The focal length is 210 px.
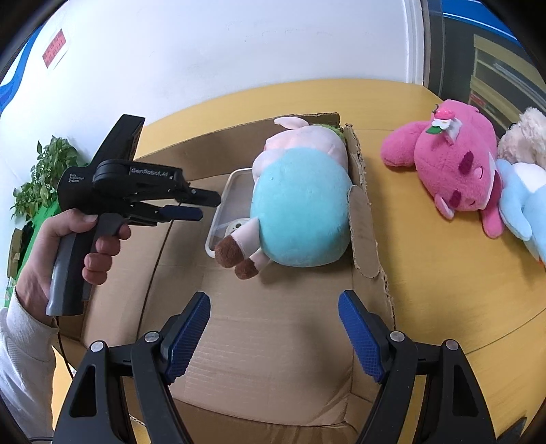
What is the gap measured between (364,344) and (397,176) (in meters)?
0.28

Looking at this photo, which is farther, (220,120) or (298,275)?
(220,120)

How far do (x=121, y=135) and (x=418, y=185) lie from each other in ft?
1.28

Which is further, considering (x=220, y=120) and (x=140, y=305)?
(x=220, y=120)

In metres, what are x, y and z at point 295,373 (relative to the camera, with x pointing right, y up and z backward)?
(0.022, -0.124, -0.163)

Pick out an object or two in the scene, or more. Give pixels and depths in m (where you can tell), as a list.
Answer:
- pink plush (457, 164)
- open cardboard box (273, 324): 0.191 m
- yellow table (444, 273): 0.178 m
- pig plush (300, 211): 0.165 m
- cream plush (522, 137)

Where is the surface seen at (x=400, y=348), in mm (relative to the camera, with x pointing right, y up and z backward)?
(51, -44, -64)

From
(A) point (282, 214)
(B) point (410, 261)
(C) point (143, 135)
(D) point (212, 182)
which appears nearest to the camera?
(A) point (282, 214)

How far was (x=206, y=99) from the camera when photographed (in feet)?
2.22

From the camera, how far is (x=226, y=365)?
179mm

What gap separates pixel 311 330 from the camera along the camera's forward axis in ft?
0.59

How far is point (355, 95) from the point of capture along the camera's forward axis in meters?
0.43

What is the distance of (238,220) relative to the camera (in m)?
0.26

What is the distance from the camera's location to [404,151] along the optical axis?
0.25 metres

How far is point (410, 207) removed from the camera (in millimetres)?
238

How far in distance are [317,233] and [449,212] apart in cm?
20.0

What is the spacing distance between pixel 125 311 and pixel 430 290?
38.7 centimetres

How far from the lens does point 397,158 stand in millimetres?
262
